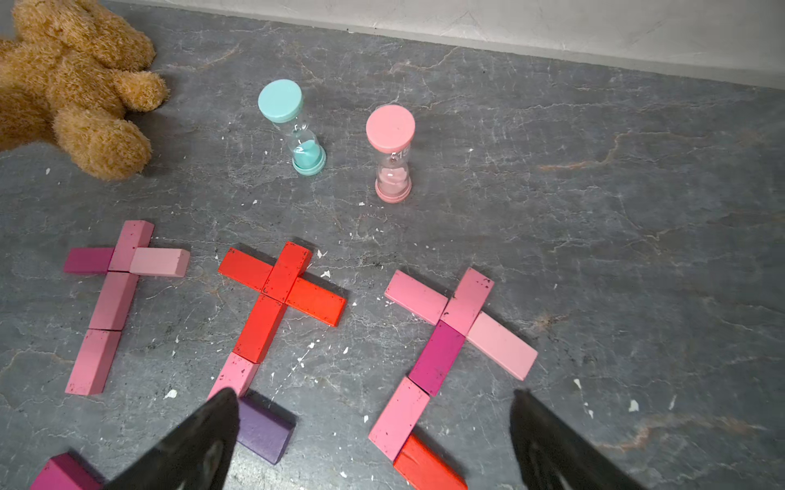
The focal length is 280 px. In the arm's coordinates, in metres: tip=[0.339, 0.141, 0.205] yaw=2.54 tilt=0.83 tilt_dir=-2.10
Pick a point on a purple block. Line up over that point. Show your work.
Purple block: at (442, 348)
Going straight down, the gripper lands at: (394, 373)
Gap right in the picture ≈ 0.047 m
Gap up in the picture ≈ 0.023 m
Picture right, in the arm's axes = (cos(yaw), sin(yaw)) = (cos(2.54), sin(2.54)) = (-0.824, 0.566)
Picture up, in the arm's axes = (-sin(yaw), cos(yaw)) = (-0.566, -0.824)
Move = gap right × picture right + gap up × picture up = 0.047 × (-0.824, 0.566) + 0.023 × (-0.566, -0.824) = (-0.052, 0.008) m
Target = tip + move = (0.339, 0.141) + (-0.052, 0.008) = (0.287, 0.149) m
Distance to move = √((-0.052)² + 0.008²) = 0.053 m
Lined up before moving (within 0.02 m)? 0.053 ≥ 0.02, so no
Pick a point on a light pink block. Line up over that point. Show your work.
Light pink block: at (407, 291)
Going straight down, the gripper lands at: (394, 373)
Gap right in the picture ≈ 0.015 m
Gap up in the picture ≈ 0.074 m
Picture right, in the arm's axes = (cos(yaw), sin(yaw)) = (cos(2.54), sin(2.54)) = (-0.824, 0.566)
Picture up, in the arm's axes = (-sin(yaw), cos(yaw)) = (-0.566, -0.824)
Move = gap right × picture right + gap up × picture up = 0.015 × (-0.824, 0.566) + 0.074 × (-0.566, -0.824) = (-0.054, -0.052) m
Target = tip + move = (0.339, 0.141) + (-0.054, -0.052) = (0.285, 0.089) m
Distance to move = √((-0.054)² + (-0.052)²) = 0.075 m
Lined up before moving (within 0.02 m)? 0.075 ≥ 0.02, so no
